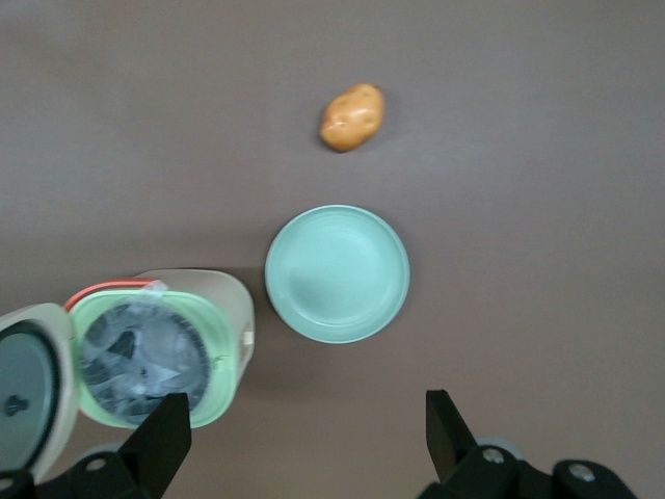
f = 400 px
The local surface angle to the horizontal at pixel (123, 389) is 3 degrees.
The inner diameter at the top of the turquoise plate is 19.0 cm.
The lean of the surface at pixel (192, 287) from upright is 2 degrees.
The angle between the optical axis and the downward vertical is 9 degrees.
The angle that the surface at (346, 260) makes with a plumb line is 90 degrees.
